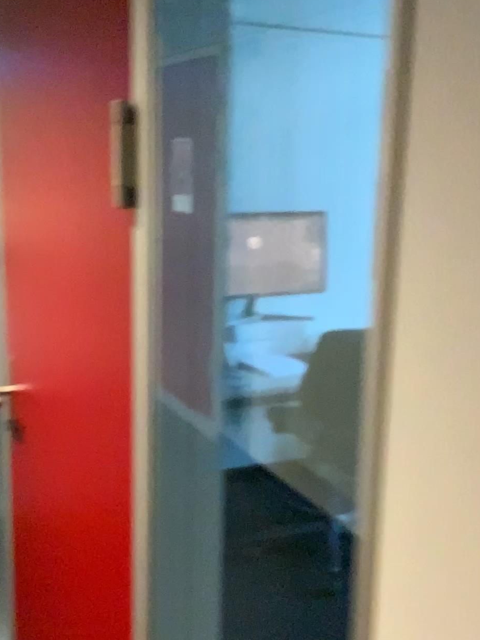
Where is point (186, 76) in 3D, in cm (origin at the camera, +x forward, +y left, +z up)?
(92, 6, 27)

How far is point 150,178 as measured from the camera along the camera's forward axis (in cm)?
97

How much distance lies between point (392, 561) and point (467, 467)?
11 cm

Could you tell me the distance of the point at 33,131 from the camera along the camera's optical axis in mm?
1508

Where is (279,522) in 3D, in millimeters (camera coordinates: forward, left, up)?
(1057, -50, -255)

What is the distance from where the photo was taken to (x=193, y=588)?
1026 mm

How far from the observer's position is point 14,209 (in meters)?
1.77

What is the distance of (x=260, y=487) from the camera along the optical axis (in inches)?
41.1

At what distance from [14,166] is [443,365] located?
4.61ft

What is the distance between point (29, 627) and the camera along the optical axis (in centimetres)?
202

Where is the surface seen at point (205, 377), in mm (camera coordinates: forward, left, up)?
(977, 40, -67)

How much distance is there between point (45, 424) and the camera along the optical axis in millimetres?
1668

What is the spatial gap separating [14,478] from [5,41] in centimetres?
101

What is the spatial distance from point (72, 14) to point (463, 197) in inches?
37.6

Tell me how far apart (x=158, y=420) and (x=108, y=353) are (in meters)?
0.21

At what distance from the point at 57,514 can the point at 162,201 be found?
2.91ft

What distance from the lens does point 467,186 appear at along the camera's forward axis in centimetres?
45

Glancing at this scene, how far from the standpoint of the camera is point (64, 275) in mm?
1396
